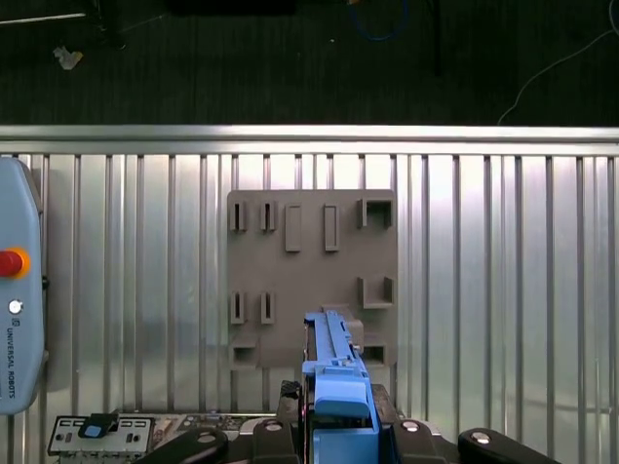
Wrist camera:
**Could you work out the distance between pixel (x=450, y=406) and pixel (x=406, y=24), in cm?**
127.7 centimeters

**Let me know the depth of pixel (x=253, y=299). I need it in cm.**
46.8 centimeters

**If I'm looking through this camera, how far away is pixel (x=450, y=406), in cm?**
48.0 centimeters

